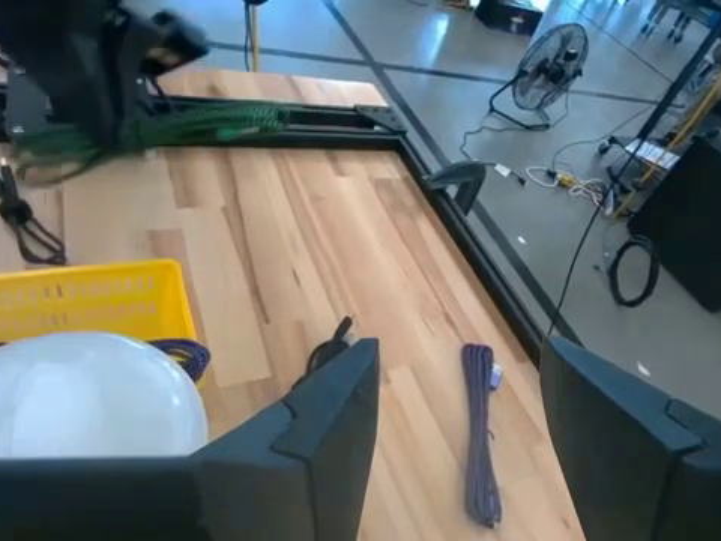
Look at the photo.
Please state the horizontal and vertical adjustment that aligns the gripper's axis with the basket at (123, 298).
232 millimeters to the left and 90 millimeters down
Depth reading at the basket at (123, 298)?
Approx. 362 millimeters
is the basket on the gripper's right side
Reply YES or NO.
NO
